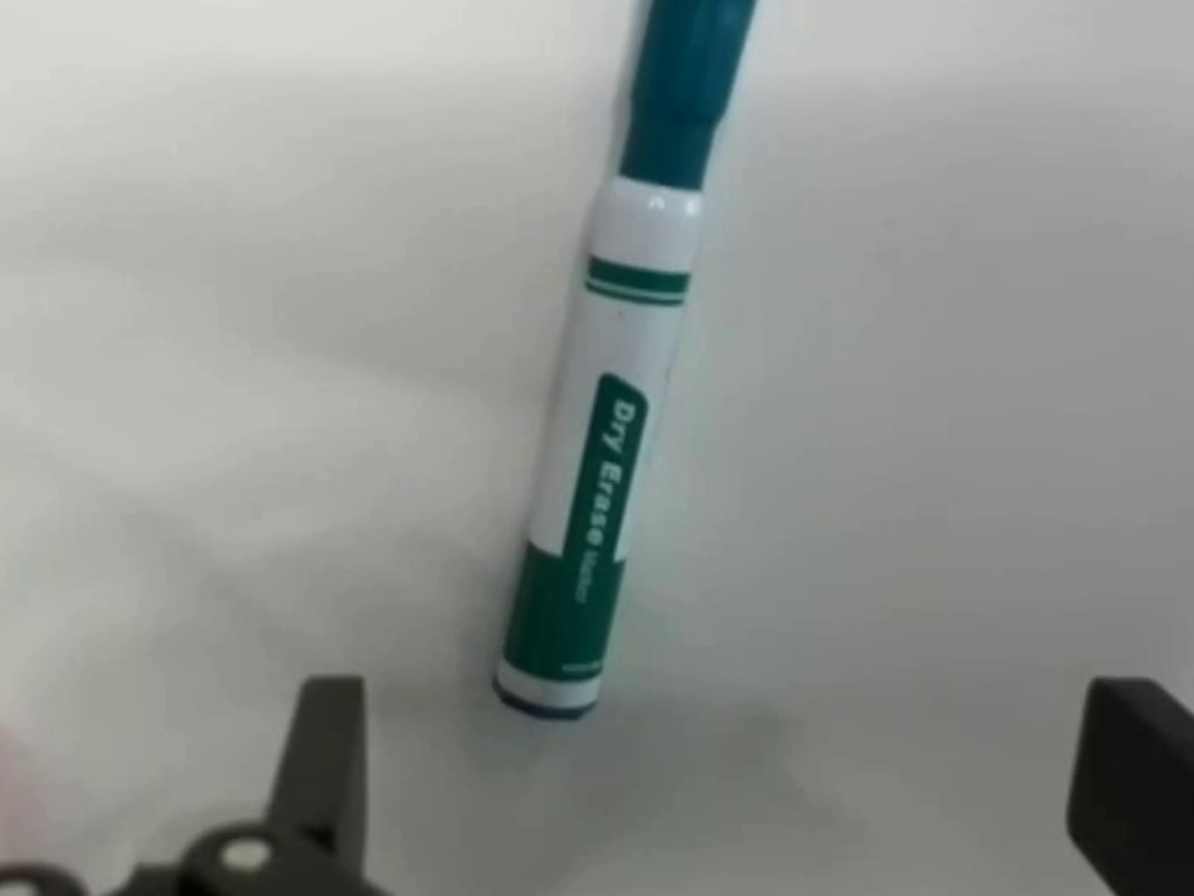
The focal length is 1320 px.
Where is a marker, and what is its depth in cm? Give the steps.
Position in the image: (614, 414)
Edges: (571, 317), (677, 341)
Span in the image = √((677 − 571)² + (341 − 317)²) = 109 px
Actual span ≈ 2.0 cm
Distance = focal length × actual span ÷ span in the image = 1320 × 2.0 ÷ 109 = 24.2 cm
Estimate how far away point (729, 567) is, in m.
0.266
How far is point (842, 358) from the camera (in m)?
0.251
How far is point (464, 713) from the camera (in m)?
0.272
